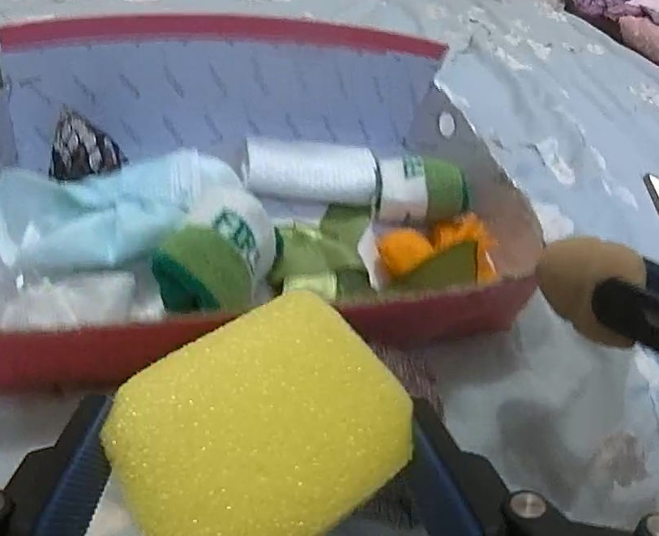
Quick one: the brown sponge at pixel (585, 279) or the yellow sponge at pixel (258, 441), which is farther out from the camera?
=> The farther one is the brown sponge.
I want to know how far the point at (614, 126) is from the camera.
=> The camera is 60.3 cm from the point at (614, 126).
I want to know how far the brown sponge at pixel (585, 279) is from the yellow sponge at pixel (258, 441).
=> About 14.1 cm apart.
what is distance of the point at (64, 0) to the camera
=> Close to 52.5 cm.
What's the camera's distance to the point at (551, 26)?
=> 101.0 cm.
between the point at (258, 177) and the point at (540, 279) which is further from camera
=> The more distant is the point at (258, 177).
